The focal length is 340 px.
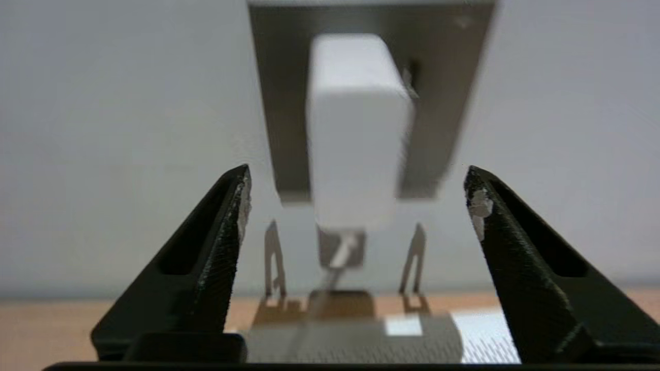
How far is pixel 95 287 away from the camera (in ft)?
0.819

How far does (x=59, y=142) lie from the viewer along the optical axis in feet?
0.562

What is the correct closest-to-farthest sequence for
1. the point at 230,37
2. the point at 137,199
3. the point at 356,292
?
1. the point at 230,37
2. the point at 137,199
3. the point at 356,292

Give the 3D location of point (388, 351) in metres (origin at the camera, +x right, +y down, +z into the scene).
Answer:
(0.041, 0.117, 0.241)

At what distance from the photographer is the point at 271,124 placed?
0.548 ft

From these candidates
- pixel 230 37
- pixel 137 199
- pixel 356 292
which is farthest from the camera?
pixel 356 292

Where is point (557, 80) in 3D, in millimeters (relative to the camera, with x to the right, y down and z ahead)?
(110, -54, 162)

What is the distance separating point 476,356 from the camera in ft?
0.794

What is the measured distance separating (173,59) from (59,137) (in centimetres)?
7.9

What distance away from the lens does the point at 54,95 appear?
156mm

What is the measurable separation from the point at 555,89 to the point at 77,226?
0.285 metres

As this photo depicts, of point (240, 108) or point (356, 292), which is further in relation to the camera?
point (356, 292)

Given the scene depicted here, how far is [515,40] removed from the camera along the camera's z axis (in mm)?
147

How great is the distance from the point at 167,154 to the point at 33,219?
10.7 centimetres

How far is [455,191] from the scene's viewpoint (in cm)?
20.6

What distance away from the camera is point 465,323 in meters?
0.262

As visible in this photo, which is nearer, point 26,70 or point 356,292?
point 26,70

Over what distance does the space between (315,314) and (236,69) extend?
192mm

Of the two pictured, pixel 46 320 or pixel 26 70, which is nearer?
pixel 26 70

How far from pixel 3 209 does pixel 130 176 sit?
87mm

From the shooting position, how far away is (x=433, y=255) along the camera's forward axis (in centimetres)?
25.0

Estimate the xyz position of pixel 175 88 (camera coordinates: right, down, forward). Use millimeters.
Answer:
(-73, -48, 155)

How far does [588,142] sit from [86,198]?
0.292m
